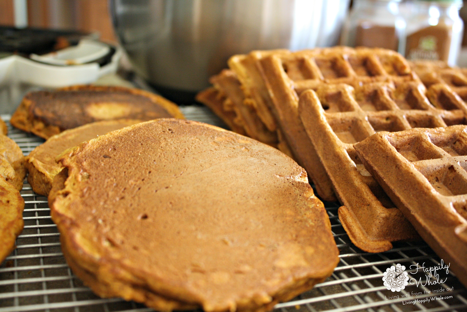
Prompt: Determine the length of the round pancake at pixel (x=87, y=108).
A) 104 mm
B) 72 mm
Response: A

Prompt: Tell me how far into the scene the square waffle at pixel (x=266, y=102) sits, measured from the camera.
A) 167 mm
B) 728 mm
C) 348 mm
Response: C

